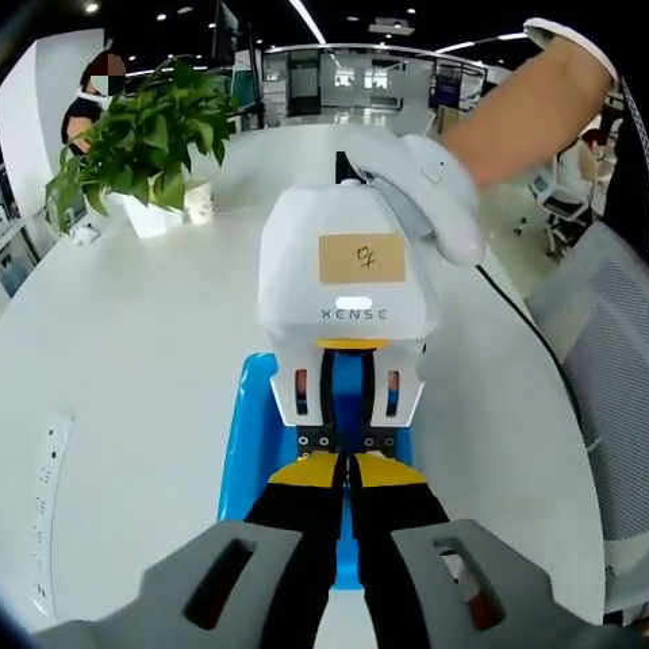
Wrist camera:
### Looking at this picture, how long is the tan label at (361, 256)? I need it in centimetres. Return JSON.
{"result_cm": 2.6}

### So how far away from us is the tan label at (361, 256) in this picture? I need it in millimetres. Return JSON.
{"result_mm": 83}

